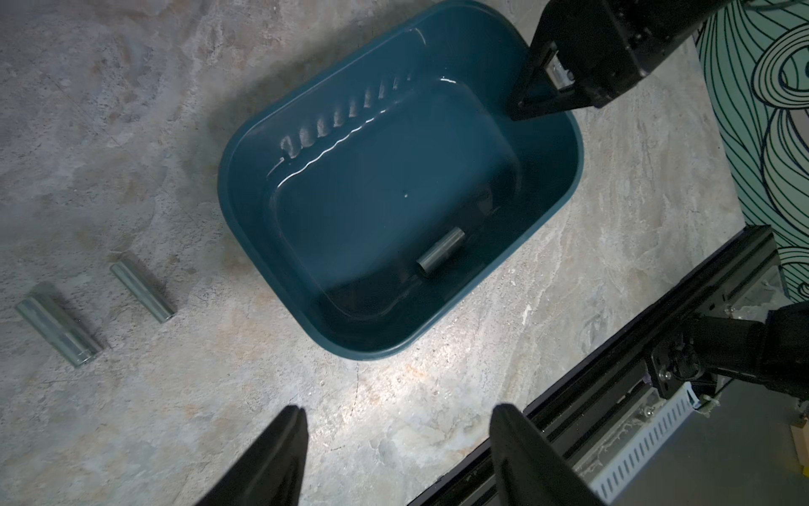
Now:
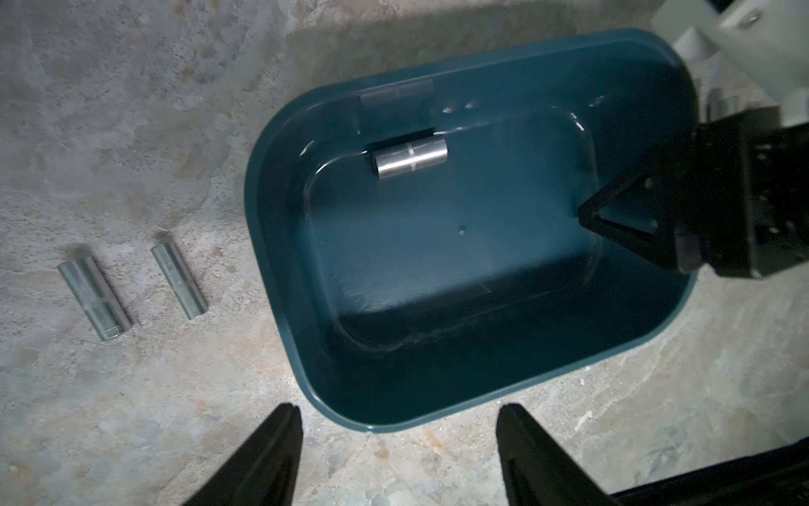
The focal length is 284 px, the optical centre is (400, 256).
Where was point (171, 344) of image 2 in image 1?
[147, 358]
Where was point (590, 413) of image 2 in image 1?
[529, 306]
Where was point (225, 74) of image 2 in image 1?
[149, 111]
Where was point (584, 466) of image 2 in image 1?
[541, 353]
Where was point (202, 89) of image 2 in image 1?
[131, 126]
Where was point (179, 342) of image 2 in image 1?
[155, 353]
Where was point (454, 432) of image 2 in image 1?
[429, 358]
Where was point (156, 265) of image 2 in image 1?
[117, 284]
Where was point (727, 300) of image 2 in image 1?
[588, 191]
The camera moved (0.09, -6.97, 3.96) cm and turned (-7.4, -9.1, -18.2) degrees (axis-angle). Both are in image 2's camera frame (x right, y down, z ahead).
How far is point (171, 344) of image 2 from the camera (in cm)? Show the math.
Same point in image 1: (147, 358)
Lens distortion: small
Without the rotation = (147, 358) rotated by (7.4, 9.1, 18.2) degrees = (211, 244)
Parallax in y = 244 - 344 = -100 px
Pixels from centre = 244 - 256 = -12 px
Depth = (focal length * move down - pixels from centre * move ahead) / parallax = (284 * (-6.97) - (-12) * 3.96) / (-100) = (-1979.48 - (-47.52)) / (-100) = -1931.96 / (-100) = 19.3 cm
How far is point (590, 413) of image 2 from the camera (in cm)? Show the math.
Same point in image 1: (529, 306)
Lens distortion: small, but non-square pixels can throw off triangulation
Estimated depth ≈ 25.4 cm
